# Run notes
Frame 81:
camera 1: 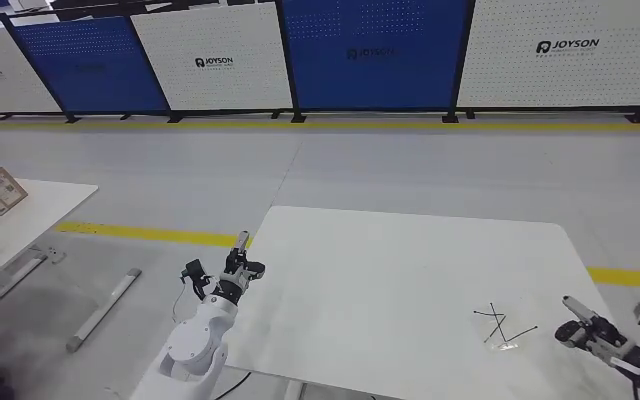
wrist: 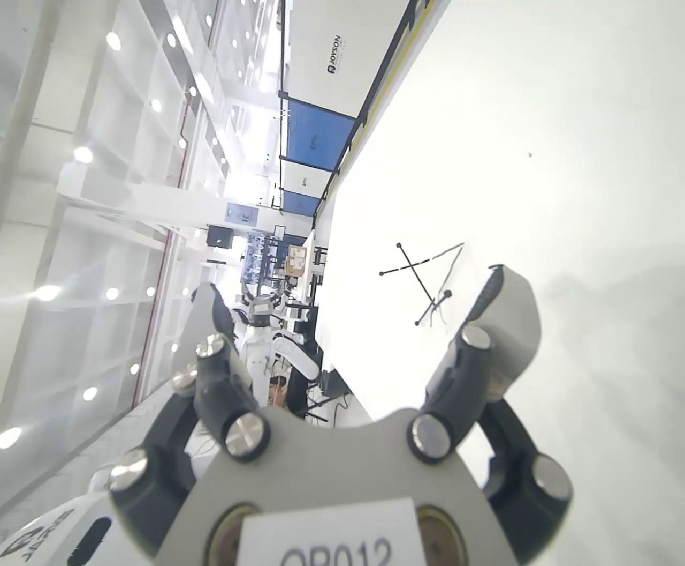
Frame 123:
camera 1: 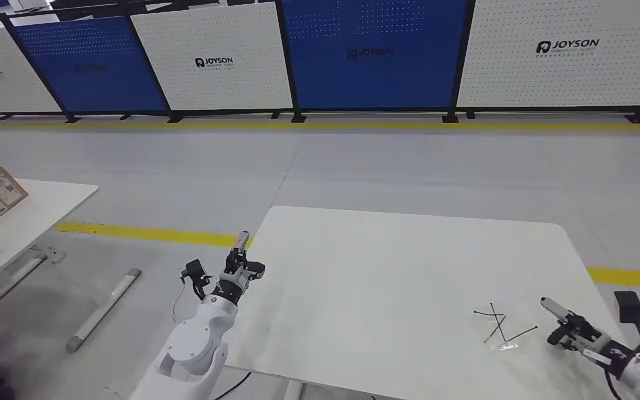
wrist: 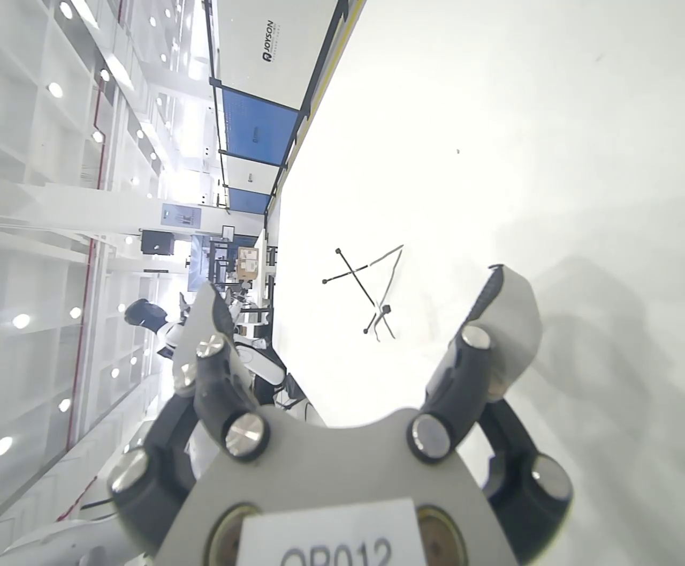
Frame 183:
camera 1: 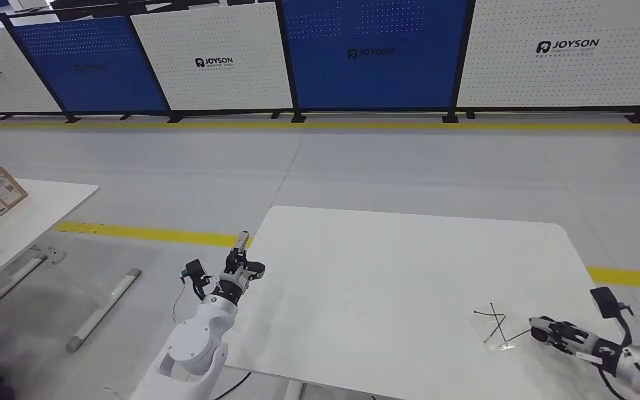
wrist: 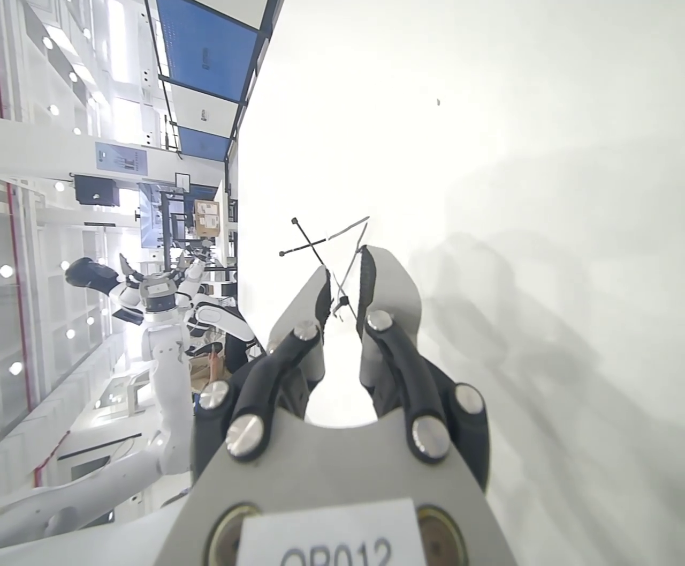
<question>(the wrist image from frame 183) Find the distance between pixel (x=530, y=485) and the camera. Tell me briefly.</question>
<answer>The z-distance from the camera to pixel (x=530, y=485) is 0.3 ft.</answer>
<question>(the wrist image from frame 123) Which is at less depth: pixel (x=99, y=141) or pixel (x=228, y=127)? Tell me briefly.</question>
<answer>Comparing pixel (x=99, y=141) with pixel (x=228, y=127), the nearer to the camera is pixel (x=228, y=127).</answer>
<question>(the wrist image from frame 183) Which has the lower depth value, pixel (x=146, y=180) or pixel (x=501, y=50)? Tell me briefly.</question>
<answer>Pixel (x=146, y=180) and pixel (x=501, y=50) differ in depth, and the closer of them is pixel (x=501, y=50).</answer>
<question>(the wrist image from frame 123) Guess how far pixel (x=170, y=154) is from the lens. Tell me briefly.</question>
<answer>The distance between the lens and pixel (x=170, y=154) is 18.3 ft.</answer>
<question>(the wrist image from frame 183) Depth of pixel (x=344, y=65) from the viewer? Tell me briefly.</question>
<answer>Pixel (x=344, y=65) sits 0.7 ft from the camera.</answer>
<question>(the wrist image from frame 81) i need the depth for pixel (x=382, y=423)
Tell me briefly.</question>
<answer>Pixel (x=382, y=423) is at a depth of 0.2 ft.</answer>
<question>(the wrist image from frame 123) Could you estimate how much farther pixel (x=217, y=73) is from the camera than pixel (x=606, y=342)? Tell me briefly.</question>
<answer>From the camera, pixel (x=217, y=73) is more distant than pixel (x=606, y=342) by 7.7 ft.</answer>
